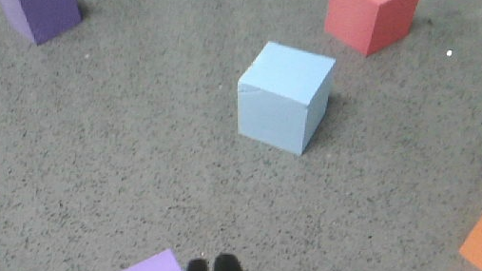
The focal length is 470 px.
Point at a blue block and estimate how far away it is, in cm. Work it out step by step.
Position in the image: (285, 86)
Edge pixels: (269, 143), (294, 49)
Span in the image = √((294 − 269)² + (143 − 49)²) = 97 px
Actual span ≈ 8.1 cm
Distance from the camera = focal length × actual span ÷ span in the image = 470 × 8.1 ÷ 97 = 39.2 cm
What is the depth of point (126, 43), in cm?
50.6
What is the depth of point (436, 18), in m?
0.510
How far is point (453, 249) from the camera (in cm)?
33.5
